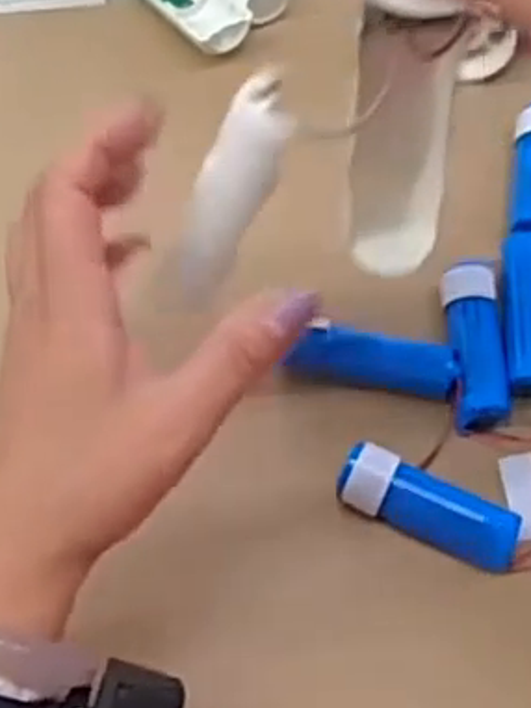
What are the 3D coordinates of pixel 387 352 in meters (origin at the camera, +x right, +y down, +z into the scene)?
(0.051, -0.001, 0.453)

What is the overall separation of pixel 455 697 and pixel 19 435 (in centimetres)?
21.4

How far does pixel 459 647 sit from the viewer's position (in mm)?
439

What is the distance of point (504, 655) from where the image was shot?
436 mm

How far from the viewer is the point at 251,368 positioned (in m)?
0.326

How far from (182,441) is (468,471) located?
170 mm

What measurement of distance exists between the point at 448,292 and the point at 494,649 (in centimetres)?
15.0

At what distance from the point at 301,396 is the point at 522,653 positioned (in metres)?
0.134

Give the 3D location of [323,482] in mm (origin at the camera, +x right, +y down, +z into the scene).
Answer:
(24, 52, 449)

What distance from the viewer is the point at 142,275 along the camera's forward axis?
40.6 cm

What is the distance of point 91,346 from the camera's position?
323 mm

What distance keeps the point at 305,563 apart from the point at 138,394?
15.3 cm

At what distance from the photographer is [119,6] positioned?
1.887 ft

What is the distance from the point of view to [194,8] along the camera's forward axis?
1.813ft

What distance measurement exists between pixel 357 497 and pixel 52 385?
155 mm

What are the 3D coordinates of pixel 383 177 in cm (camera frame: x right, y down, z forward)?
(3.8, -5.7, 34.8)

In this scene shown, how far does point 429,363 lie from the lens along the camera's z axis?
45.4cm

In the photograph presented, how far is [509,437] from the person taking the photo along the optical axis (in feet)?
1.496

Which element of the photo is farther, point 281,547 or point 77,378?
point 281,547

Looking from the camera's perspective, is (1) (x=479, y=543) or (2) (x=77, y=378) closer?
(2) (x=77, y=378)
